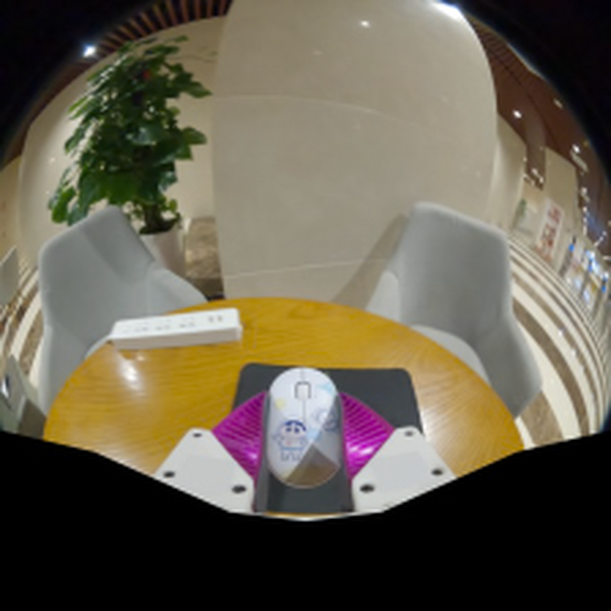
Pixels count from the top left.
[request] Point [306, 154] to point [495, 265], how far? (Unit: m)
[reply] About 0.819 meters
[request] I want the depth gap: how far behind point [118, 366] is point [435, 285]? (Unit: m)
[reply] About 0.553 meters
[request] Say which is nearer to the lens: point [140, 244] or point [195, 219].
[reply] Point [140, 244]
